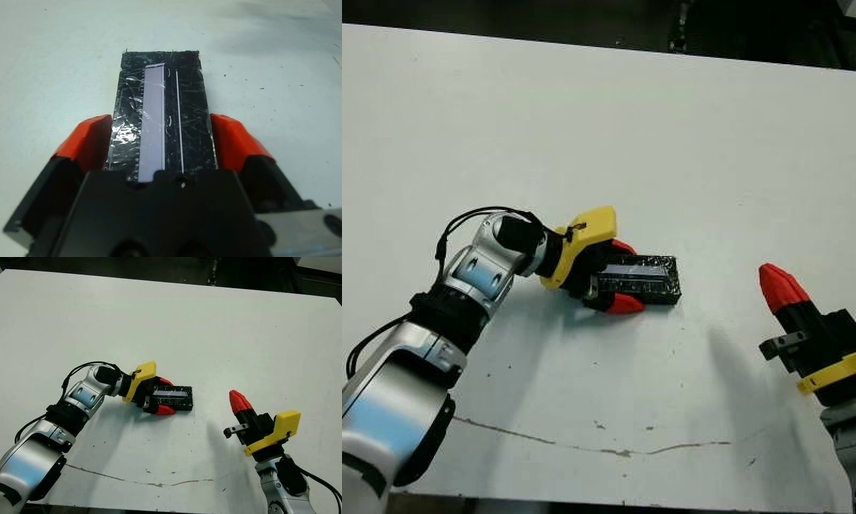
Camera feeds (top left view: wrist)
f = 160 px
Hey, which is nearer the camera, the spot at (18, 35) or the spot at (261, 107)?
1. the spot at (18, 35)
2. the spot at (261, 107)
2.
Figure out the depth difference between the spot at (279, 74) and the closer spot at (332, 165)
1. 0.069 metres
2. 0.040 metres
2.
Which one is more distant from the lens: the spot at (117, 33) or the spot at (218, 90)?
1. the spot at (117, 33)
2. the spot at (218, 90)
1.
